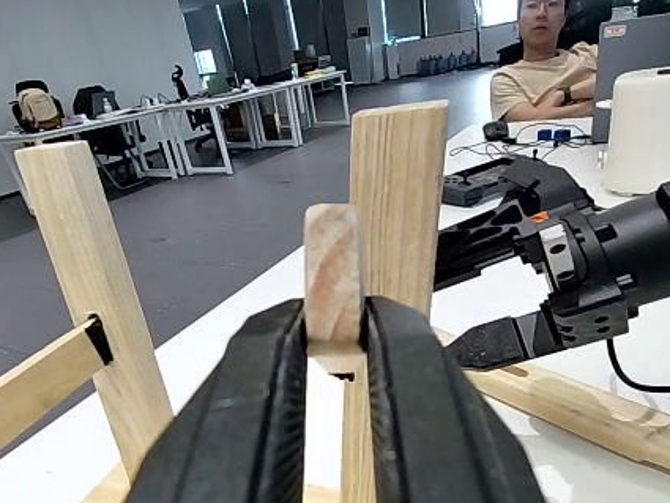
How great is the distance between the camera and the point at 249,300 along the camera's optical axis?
62.7cm

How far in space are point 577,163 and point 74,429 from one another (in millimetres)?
933

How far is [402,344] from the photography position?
0.077m

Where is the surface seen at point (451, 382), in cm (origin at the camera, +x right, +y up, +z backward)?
(1.7, -1.9, -6.7)

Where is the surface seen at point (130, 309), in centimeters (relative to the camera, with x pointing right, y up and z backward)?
(-11.1, -3.2, -26.6)

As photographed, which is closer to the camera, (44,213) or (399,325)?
(399,325)

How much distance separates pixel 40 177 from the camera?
0.811 feet

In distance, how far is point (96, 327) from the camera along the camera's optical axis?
0.840ft

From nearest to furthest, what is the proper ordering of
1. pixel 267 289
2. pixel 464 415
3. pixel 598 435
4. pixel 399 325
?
pixel 464 415 → pixel 399 325 → pixel 598 435 → pixel 267 289

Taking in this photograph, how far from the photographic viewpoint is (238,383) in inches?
2.73

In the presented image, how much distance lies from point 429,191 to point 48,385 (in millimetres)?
194

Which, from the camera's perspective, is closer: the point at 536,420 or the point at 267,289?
the point at 536,420

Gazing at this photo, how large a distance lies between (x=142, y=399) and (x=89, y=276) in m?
0.074

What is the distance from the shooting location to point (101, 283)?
25.4 cm

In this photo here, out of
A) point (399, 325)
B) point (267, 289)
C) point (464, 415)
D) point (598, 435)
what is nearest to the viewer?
point (464, 415)

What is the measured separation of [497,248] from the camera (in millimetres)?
219

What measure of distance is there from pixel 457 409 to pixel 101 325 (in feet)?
0.799

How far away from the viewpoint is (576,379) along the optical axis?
0.373 metres

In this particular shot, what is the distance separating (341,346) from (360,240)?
2.2 centimetres

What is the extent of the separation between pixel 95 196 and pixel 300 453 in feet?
0.719

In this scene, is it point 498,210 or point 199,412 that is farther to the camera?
point 498,210

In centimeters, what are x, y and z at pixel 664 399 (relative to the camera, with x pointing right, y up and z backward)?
(24.4, -10.9, -33.1)

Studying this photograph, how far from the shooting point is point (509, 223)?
0.226m
